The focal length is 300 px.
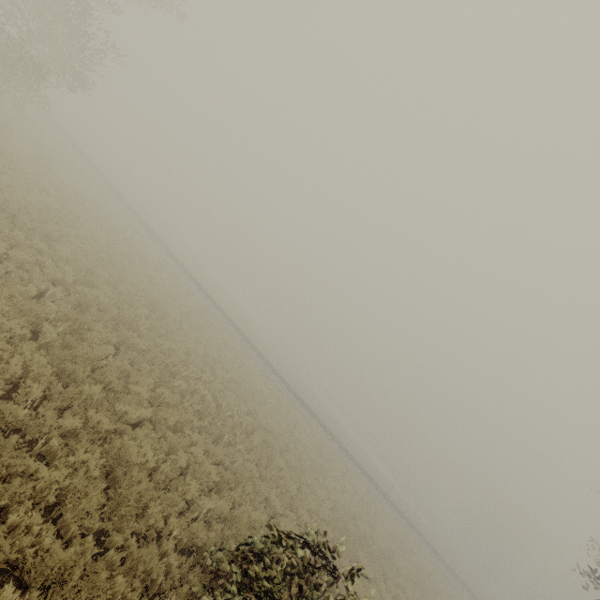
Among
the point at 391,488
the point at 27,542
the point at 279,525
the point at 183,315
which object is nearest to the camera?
the point at 27,542

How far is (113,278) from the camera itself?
1367 centimetres

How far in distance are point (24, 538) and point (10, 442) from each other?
1.44m

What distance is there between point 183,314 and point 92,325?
8986 millimetres

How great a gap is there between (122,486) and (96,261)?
440 inches

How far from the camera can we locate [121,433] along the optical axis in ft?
24.5

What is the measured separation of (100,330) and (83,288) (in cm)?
213

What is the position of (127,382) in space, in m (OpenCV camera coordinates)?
(-5.10, 2.42, 8.85)

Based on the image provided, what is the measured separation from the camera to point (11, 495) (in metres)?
4.51

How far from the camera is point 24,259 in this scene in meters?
9.55

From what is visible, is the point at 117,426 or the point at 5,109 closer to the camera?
the point at 117,426

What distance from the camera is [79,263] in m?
11.5

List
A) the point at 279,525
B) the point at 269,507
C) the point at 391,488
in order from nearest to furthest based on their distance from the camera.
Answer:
the point at 279,525 < the point at 269,507 < the point at 391,488

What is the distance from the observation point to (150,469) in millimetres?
7621

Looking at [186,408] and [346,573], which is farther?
[186,408]

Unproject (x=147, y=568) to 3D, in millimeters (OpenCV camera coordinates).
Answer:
(-2517, 4438, 4957)

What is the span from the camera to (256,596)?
14.0 ft

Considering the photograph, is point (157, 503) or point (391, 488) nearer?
point (157, 503)
